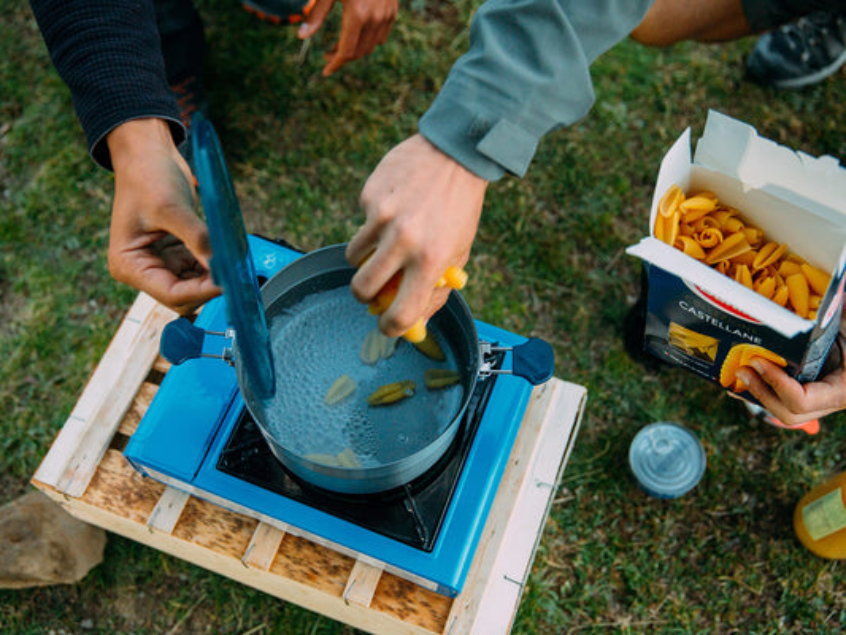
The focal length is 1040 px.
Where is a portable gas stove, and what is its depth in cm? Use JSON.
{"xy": [353, 526], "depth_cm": 91.6}
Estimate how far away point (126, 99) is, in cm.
95.8
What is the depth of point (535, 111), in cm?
83.2
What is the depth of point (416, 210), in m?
0.772
